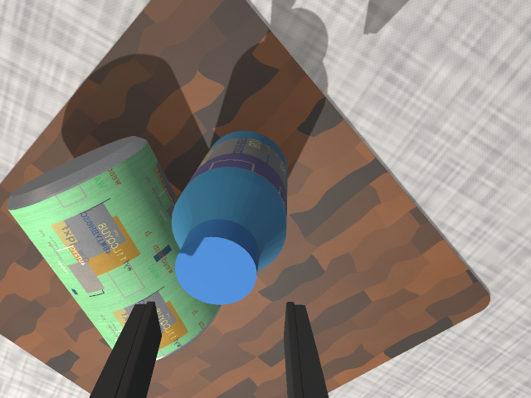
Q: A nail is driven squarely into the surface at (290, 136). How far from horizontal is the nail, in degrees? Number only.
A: 90
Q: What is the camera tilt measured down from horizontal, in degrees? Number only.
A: 65
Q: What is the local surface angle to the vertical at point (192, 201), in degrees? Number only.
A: 31
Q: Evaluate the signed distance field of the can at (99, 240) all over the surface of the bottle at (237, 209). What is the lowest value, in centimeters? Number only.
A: 1.0
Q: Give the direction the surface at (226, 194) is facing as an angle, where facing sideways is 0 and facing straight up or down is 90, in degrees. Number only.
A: 31
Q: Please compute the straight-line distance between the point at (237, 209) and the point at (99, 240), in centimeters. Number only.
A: 7.2
